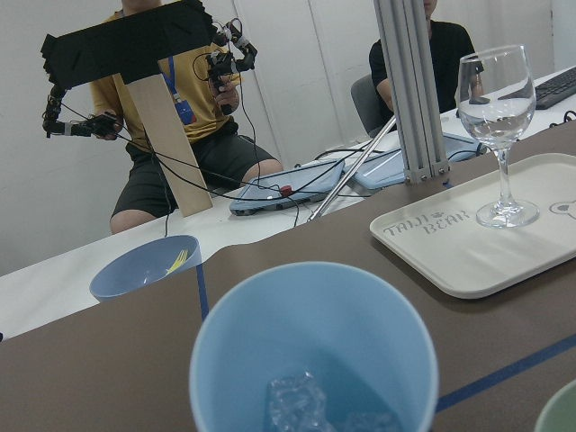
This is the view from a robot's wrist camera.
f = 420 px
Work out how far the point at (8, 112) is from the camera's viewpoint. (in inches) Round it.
Depth: 84 in.
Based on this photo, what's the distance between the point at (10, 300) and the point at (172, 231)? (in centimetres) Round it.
Roughly 43 cm.
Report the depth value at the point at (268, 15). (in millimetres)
Roughly 2330 mm.
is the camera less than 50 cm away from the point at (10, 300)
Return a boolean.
false
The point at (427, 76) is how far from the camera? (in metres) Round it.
Somewhere near 0.62 m.
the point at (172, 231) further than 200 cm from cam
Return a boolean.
false
